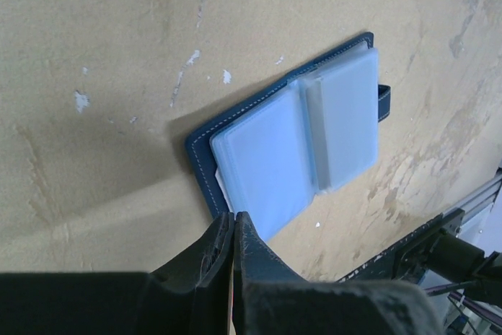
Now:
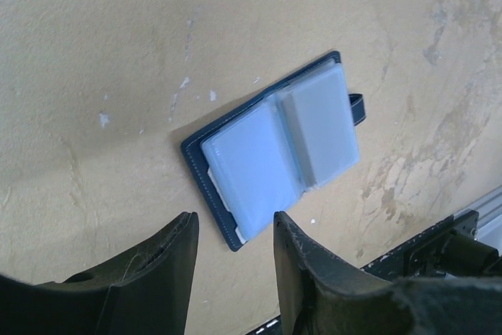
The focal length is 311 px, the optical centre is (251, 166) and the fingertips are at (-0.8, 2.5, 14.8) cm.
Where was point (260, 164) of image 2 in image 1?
[276, 164]
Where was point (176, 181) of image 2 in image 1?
[174, 183]
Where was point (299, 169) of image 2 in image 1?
[314, 169]
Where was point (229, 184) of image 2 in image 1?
[239, 189]
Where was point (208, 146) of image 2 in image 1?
[220, 143]
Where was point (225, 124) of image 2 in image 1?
[241, 115]
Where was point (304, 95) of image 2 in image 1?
[334, 84]
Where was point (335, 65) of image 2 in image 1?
[369, 50]
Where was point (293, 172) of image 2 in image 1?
[307, 172]
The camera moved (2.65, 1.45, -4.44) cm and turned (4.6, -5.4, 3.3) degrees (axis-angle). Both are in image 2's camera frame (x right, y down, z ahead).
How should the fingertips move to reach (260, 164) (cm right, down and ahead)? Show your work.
In image 1: (276, 164)
Lens distortion: small
With the camera's turn undone = (276, 164) rotated by (-4.6, 5.4, -3.3) degrees = (306, 187)
Disparity in x = 306 - 260 = 46 px
Pixels from centre = 306 - 251 = 55 px
Depth = (focal length * move right - pixels from centre * move ahead) / disparity = (311 * 2.65 - 55 * (-4.44)) / 46 = (824.15 - (-244.2)) / 46 = 1068.35 / 46 = 23.2 cm
Right of the camera = (x - centre x) * depth / focal length = (260 - 251) * 23.2 / 311 = 0.7 cm
Down from the camera = (y - centre y) * depth / focal length = (164 - 166) * 23.2 / 311 = -0.1 cm
From the fingertips = (right, down, depth) - fingertips = (0.7, -0.1, 23.2) - (-0.8, 2.5, 14.8) = (1.5, -2.6, 8.4) cm
Is that point where the fingertips would close? no
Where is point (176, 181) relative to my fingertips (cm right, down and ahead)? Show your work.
In image 1: (174, 183)
Lens distortion: small
With the camera's turn undone = (174, 183) rotated by (-4.6, 5.4, -3.3) degrees = (206, 211)
Disparity in x = 206 - 176 = 30 px
Pixels from centre = 206 - 251 = -45 px
Depth = (focal length * move right - pixels from centre * move ahead) / disparity = (311 * 2.65 - (-45) * (-4.44)) / 30 = (824.15 - 199.8) / 30 = 624.35 / 30 = 20.8 cm
Right of the camera = (x - centre x) * depth / focal length = (176 - 251) * 20.8 / 311 = -5.0 cm
Down from the camera = (y - centre y) * depth / focal length = (181 - 166) * 20.8 / 311 = 1.0 cm
From the fingertips = (right, down, depth) - fingertips = (-5.0, 1.0, 20.8) - (-0.8, 2.5, 14.8) = (-4.2, -1.5, 6.0) cm
Is that point where the fingertips would close? no
